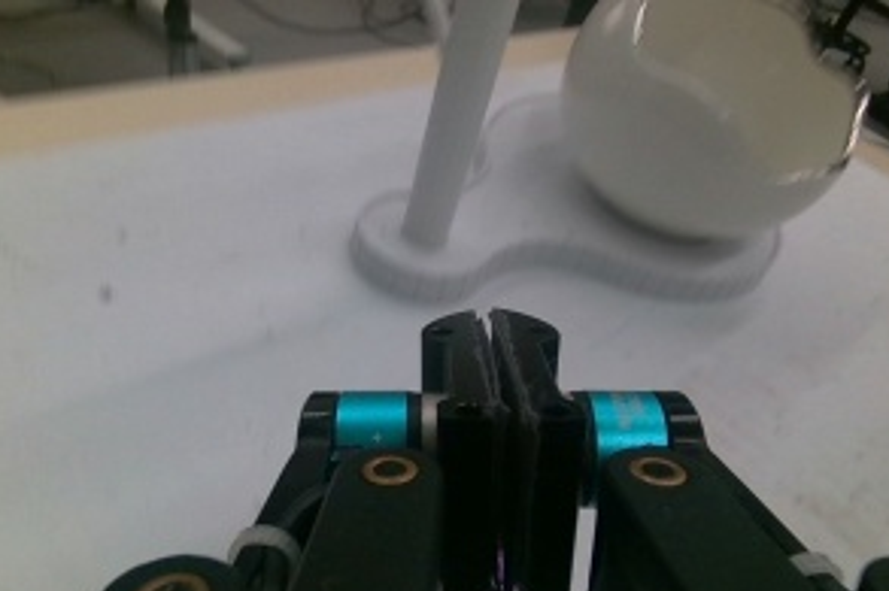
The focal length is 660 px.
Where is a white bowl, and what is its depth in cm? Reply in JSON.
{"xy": [711, 116], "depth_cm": 25.0}
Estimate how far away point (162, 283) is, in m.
0.24
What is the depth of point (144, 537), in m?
0.17
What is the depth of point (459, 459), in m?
0.09
